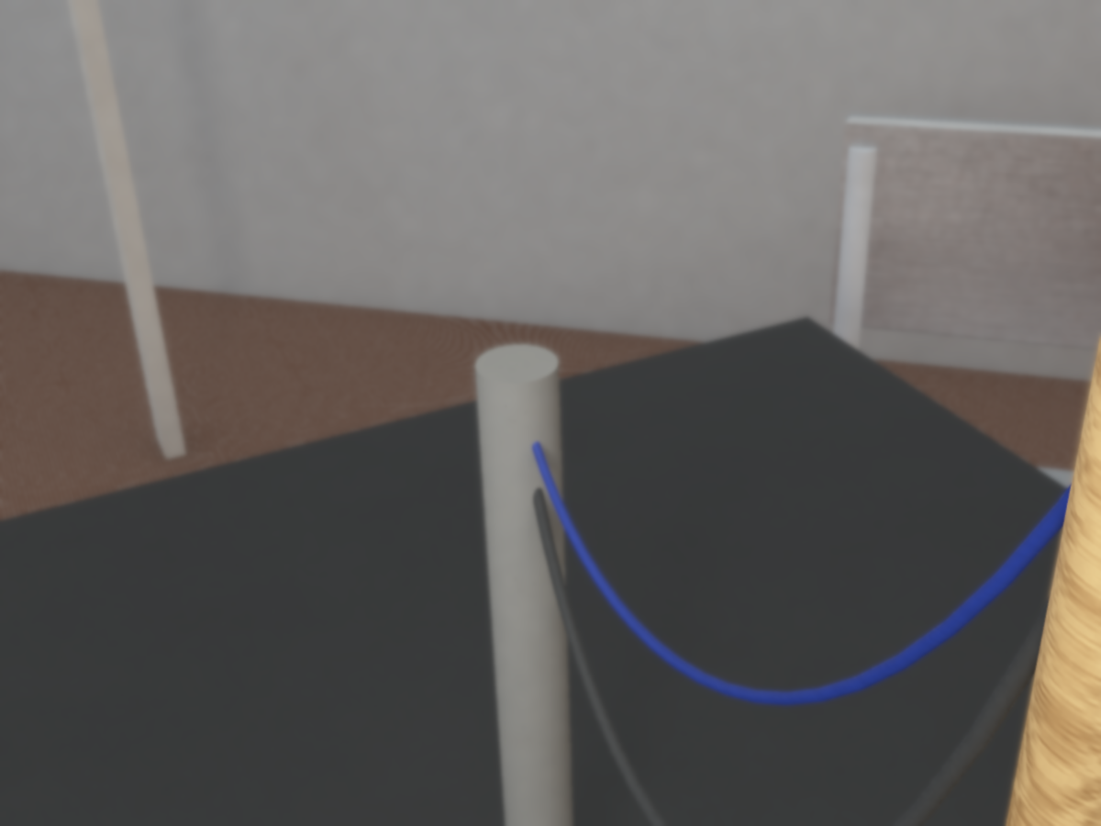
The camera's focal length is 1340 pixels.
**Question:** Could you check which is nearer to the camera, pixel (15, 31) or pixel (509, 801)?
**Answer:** pixel (509, 801)

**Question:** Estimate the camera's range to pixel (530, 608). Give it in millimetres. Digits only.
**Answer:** 468

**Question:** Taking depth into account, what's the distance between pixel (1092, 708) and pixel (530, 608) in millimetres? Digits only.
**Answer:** 282

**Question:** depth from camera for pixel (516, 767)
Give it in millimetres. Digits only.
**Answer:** 508

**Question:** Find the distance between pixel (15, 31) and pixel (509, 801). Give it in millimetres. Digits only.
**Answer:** 2824

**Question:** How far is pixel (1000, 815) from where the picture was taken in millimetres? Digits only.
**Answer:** 637

